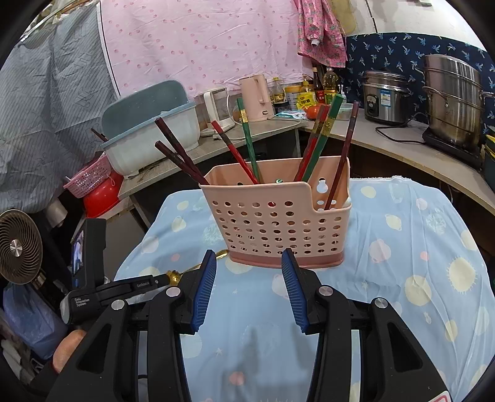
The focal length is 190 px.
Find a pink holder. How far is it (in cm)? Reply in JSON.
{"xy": [260, 219], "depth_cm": 23.7}
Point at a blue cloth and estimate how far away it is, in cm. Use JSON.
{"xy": [411, 251], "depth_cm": 22.3}
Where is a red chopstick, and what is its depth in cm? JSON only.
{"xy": [215, 124], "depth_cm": 23.7}
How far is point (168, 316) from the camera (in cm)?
6.1
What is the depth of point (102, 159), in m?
0.633
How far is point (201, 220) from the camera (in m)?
0.417
